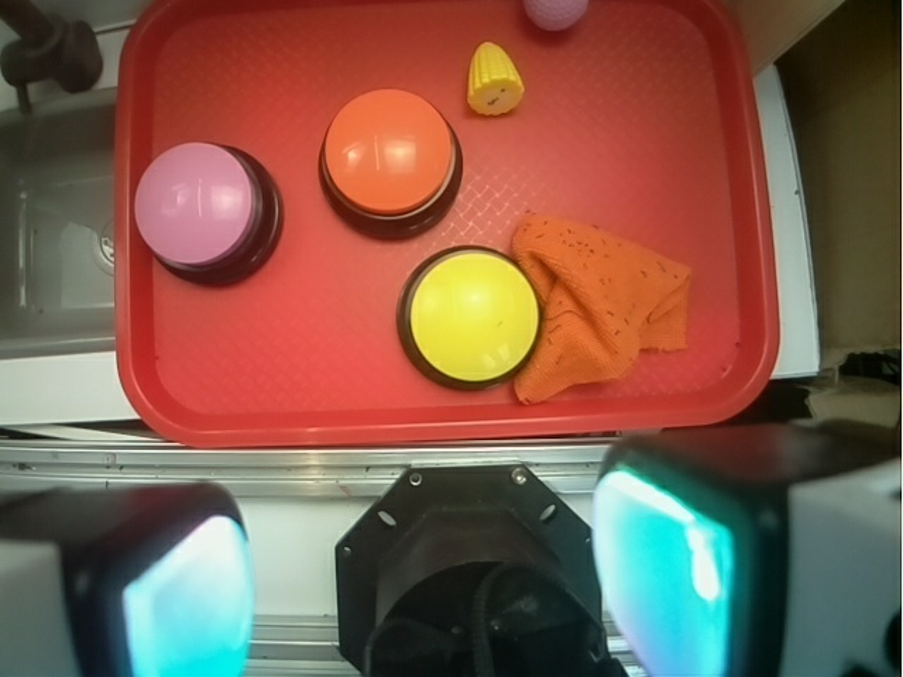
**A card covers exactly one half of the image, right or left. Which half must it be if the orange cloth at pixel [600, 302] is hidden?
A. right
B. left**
A

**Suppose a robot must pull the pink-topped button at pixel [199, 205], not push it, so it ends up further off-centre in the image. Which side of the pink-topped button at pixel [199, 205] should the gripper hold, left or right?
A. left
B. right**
A

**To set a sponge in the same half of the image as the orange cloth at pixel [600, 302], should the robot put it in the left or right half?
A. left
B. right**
B

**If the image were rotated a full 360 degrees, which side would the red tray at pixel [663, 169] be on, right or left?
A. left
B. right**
B

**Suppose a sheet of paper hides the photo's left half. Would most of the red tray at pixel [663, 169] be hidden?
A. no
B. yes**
A

